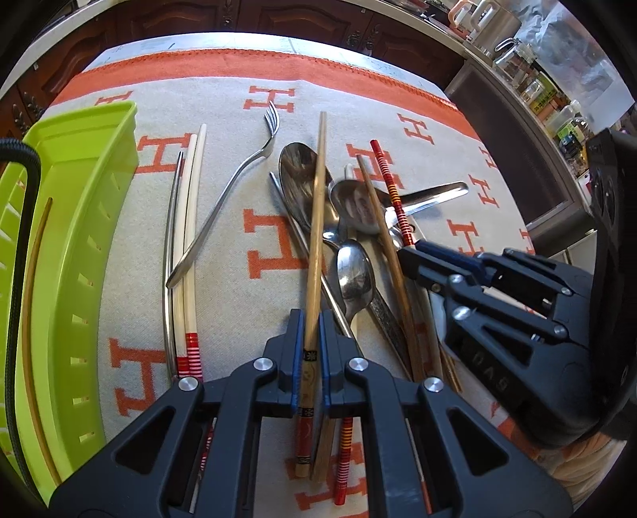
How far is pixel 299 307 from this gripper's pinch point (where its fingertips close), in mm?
8

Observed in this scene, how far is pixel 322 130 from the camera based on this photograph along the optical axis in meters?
0.184

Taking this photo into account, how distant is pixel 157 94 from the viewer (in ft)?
0.546

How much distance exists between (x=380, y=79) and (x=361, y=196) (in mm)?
260

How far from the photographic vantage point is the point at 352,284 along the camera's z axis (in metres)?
0.138

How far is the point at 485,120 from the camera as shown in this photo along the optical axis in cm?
54.1

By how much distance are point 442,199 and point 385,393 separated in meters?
0.165

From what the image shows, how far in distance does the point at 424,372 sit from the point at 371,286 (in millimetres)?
71

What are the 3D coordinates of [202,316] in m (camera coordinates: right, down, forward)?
(-0.058, 0.035, 0.117)

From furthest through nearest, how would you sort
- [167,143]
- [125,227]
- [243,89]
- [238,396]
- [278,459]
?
[243,89], [167,143], [125,227], [278,459], [238,396]

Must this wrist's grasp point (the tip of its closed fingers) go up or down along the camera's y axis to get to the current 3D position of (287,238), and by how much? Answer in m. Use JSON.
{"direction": "up", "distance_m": 0.042}

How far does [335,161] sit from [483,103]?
742mm

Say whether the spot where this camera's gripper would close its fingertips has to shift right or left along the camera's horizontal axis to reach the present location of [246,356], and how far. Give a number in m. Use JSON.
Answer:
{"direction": "left", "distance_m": 0.034}

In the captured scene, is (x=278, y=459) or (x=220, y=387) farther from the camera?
(x=278, y=459)

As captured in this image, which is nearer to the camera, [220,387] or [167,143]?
[220,387]

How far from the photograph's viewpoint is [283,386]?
2.91 inches

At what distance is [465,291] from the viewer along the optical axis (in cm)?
9.9

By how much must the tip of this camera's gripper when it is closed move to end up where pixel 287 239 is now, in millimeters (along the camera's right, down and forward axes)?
(-15, -42, 17)

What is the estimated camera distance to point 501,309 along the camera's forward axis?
8.1 centimetres

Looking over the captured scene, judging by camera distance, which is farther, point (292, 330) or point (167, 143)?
point (167, 143)

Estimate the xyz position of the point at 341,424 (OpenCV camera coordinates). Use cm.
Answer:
(1.6, 9.6, 11.0)

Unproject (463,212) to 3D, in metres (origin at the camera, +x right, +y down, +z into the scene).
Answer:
(0.156, -0.039, 0.216)

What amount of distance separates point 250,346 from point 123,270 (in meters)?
0.086

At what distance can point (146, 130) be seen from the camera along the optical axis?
0.149 meters

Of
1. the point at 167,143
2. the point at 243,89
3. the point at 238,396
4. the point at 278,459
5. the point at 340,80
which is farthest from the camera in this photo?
the point at 340,80

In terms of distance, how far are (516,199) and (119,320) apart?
31.94 inches

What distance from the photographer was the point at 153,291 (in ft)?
0.370
